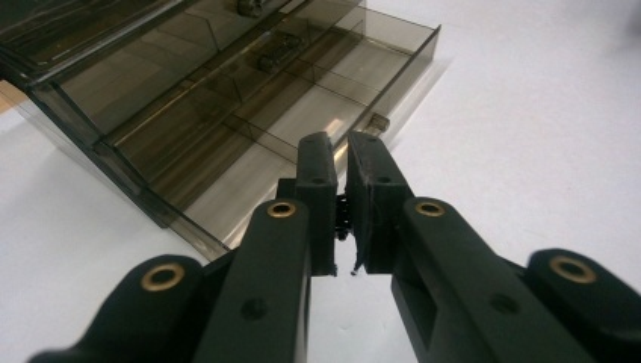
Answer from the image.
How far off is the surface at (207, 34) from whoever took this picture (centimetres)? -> 16 centimetres.
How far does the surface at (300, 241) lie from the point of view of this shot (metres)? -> 0.07 metres.
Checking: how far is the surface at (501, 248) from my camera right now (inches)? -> 7 inches.
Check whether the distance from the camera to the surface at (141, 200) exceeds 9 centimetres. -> Yes.
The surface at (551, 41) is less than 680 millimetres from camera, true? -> Yes.
